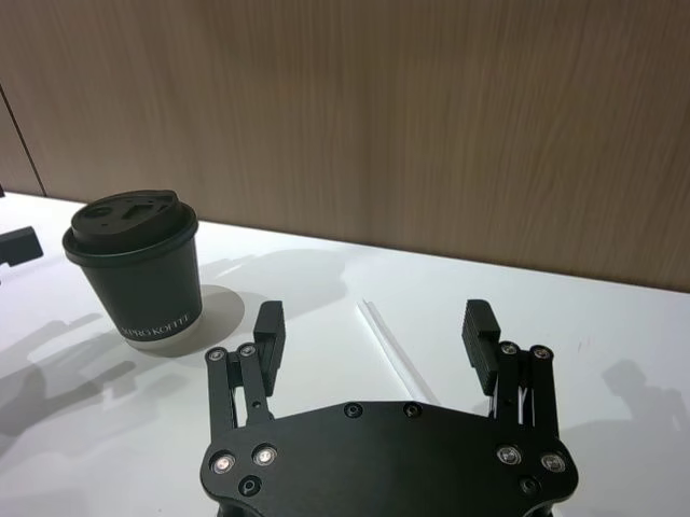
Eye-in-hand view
Query: If I drew a straight line from the spot at pixel (311, 365) to the cup seen at (141, 275), how long would it be? Answer in a sentence.
Result: I'd say 134mm.
Query: If I drew a straight line from the straw seen at (394, 349) to the spot at pixel (199, 159), how long would it be? Answer in a sentence.
Result: I'd say 309mm.
Query: If I drew a straight line from the spot at pixel (400, 37) to the spot at pixel (82, 179), how long would it be? Answer in a sentence.
Result: I'd say 451mm.
Query: If I drew a straight line from the spot at pixel (50, 44) to the spot at pixel (456, 392), how long would it be? Answer in a sentence.
Result: I'd say 548mm.
Query: At what distance from the camera does the spot at pixel (311, 365) appear? Tell me briefly.
Result: 315mm from the camera.
Query: How far is the cup seen at (141, 275) from me, looking through this camera? Tell me briefly.
Result: Roughly 283mm.
Query: Between the straw seen at (394, 349) and the spot at pixel (50, 44), which is nearer the lens? Answer in a sentence.
Result: The straw seen at (394, 349) is the nearer one.
Query: Is the spot at pixel (456, 392) at a shallower depth than the spot at pixel (320, 271)?
Result: Yep.
